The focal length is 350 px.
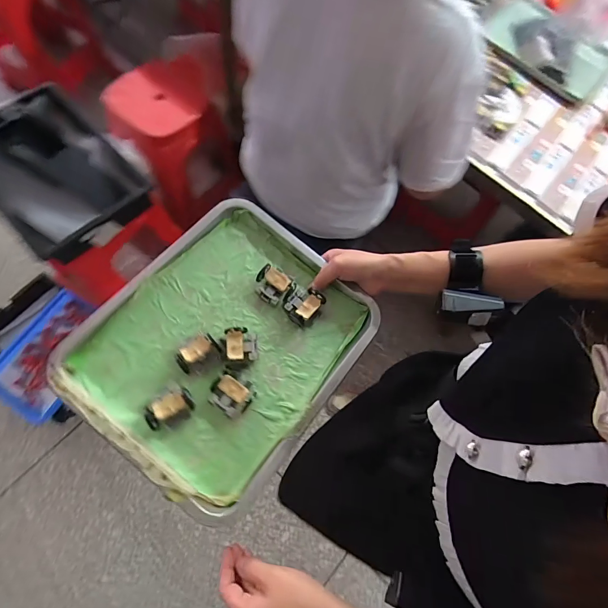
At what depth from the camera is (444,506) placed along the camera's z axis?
31.6 centimetres

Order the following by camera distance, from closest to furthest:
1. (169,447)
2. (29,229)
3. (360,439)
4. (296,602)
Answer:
(296,602) → (169,447) → (360,439) → (29,229)

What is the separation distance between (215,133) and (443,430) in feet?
4.575

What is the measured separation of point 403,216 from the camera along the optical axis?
1.353 m

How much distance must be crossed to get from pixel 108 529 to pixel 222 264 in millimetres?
1167

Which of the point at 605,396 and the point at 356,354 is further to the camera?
the point at 356,354

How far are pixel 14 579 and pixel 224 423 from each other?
128.7 centimetres

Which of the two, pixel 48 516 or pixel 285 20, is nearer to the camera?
pixel 285 20

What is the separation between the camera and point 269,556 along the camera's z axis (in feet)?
3.875

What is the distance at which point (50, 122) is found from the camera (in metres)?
0.896

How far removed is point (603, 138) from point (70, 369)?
48.58 inches

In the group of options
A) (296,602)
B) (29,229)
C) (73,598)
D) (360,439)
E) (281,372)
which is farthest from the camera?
(73,598)

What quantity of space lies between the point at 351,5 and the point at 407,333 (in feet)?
3.804

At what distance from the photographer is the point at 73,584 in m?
1.115

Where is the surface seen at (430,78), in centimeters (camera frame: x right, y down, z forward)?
(18.4, -32.6, 50.9)

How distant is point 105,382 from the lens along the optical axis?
39.0 centimetres

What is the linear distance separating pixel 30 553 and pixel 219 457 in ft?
4.075

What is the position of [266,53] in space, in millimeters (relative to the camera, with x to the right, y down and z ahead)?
(-68, -453, 636)

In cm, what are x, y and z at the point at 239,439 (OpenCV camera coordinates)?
(-7.3, 15.3, 39.6)

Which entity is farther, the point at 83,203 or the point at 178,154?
the point at 178,154

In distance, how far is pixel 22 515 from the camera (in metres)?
1.156

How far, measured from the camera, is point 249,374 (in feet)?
1.370

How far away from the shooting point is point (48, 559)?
112.5cm
